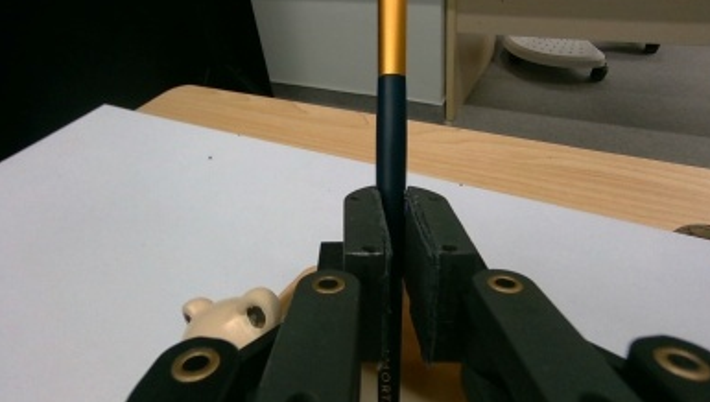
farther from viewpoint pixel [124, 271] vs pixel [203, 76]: Pixel [203, 76]
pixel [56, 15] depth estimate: 811 millimeters
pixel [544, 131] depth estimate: 1345 millimeters
